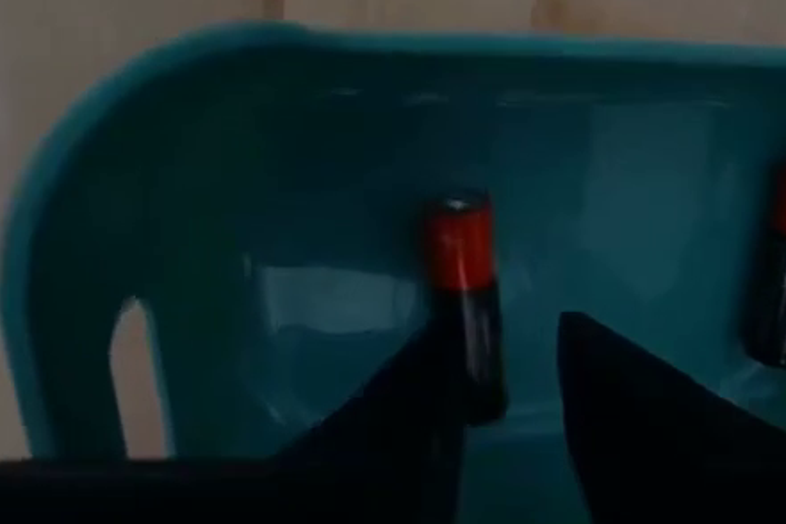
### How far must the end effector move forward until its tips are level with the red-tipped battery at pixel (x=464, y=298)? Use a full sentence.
For the fingertips to be even with the red-tipped battery at pixel (x=464, y=298), the arm must advance 0.7 centimetres.

